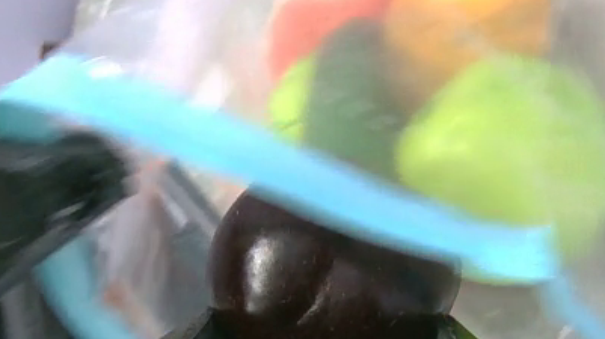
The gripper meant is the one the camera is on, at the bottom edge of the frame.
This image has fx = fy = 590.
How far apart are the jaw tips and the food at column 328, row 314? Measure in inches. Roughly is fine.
1 in
